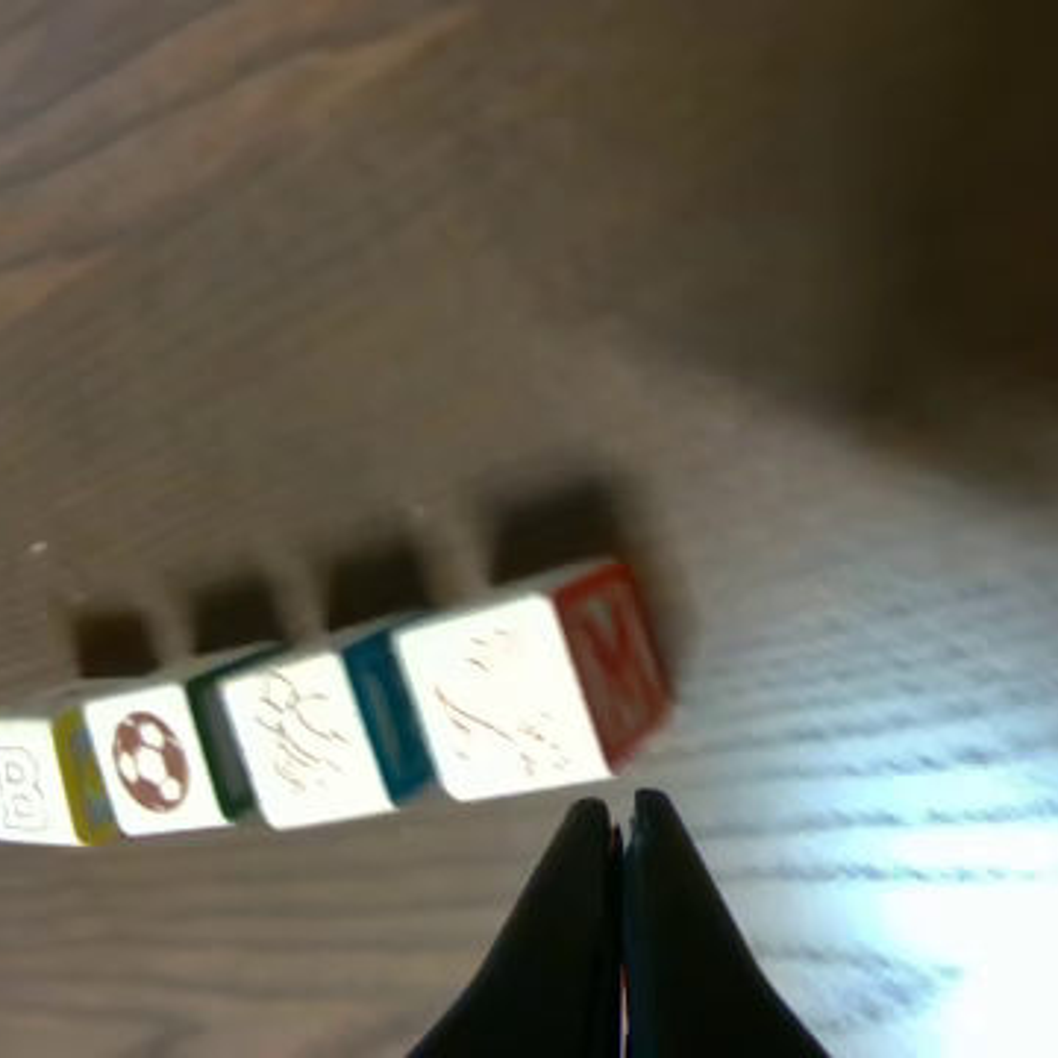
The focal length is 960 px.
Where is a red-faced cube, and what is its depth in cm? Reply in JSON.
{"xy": [530, 665], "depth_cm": 14.5}
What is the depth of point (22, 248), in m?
0.22
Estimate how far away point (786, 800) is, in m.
0.16
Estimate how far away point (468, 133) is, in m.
0.17
